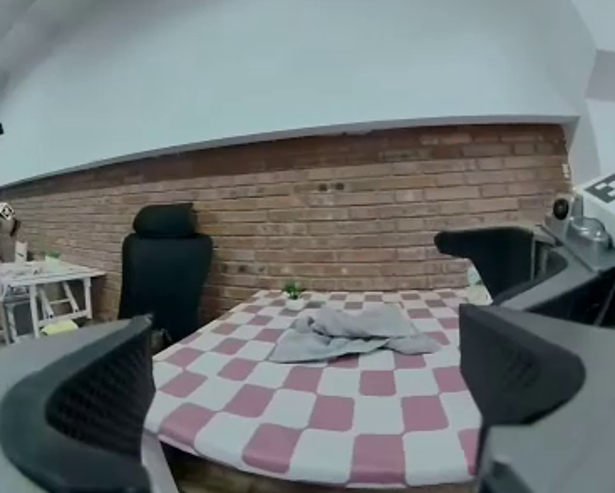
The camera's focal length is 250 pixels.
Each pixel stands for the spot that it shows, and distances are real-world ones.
* **Distance (pixel (206, 373), pixel (156, 332)):** 603 mm
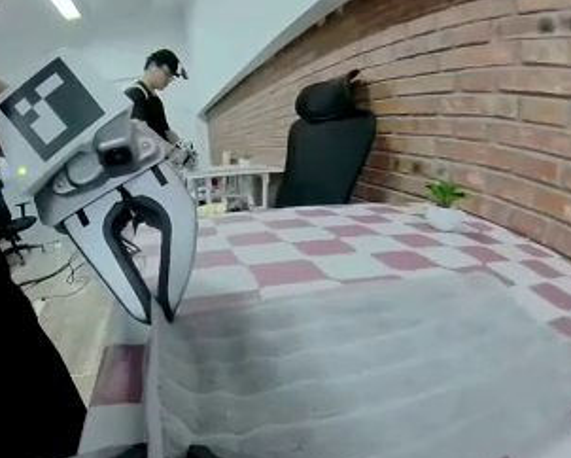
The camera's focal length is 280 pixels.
* **Distance (pixel (394, 366), pixel (208, 101)):** 3572 mm
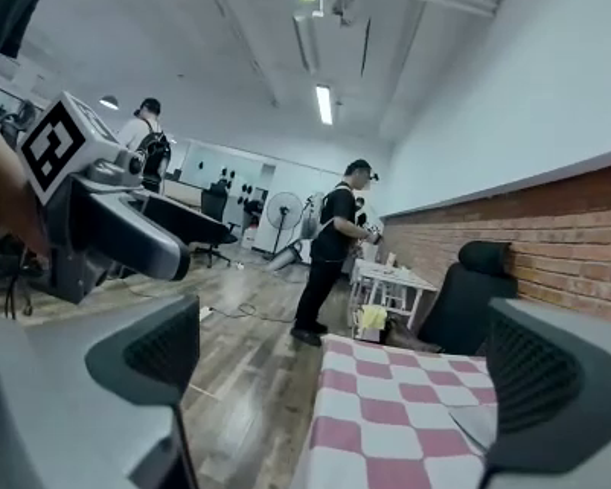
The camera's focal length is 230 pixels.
* **Distance (pixel (211, 9), pixel (473, 172)):** 3624 mm
